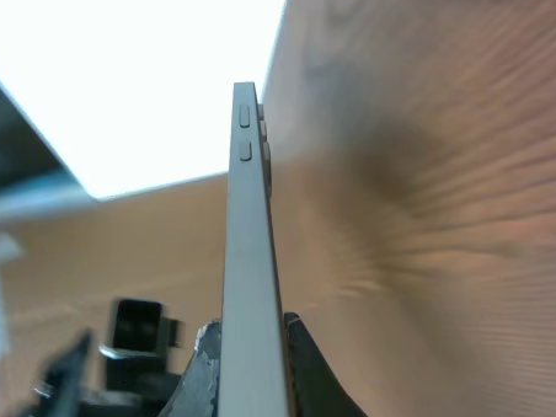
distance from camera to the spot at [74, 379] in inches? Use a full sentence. From the viewpoint of this photo, the spot at [74, 379] is 8.3 inches away.
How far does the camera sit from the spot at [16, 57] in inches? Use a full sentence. The spot at [16, 57] is at a depth of 17.0 inches.
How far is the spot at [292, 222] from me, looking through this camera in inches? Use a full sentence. The camera is separated from the spot at [292, 222] by 25.2 inches.
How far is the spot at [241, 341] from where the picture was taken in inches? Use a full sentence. The spot at [241, 341] sits 2.8 inches from the camera.
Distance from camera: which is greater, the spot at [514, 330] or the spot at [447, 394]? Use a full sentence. Between the spot at [447, 394] and the spot at [514, 330], the one that lies farther from the camera is the spot at [447, 394].
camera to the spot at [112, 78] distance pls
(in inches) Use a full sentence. The range from the camera to the spot at [112, 78] is 20.2 inches.
